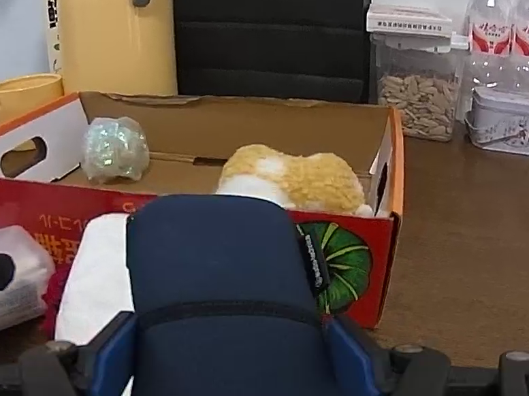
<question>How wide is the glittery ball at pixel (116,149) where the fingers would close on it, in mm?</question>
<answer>62 mm or so.</answer>
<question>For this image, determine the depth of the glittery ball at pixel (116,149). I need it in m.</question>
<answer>Roughly 0.441 m from the viewpoint.</answer>
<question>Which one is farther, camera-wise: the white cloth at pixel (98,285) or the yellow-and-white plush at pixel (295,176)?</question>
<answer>The yellow-and-white plush is the more distant one.</answer>
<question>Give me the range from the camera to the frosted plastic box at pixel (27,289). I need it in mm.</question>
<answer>Estimated at 263 mm.</answer>
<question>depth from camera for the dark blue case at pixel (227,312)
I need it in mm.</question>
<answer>Roughly 131 mm from the viewpoint.</answer>
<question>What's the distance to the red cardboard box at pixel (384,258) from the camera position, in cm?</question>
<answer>Close to 24.8 cm.</answer>
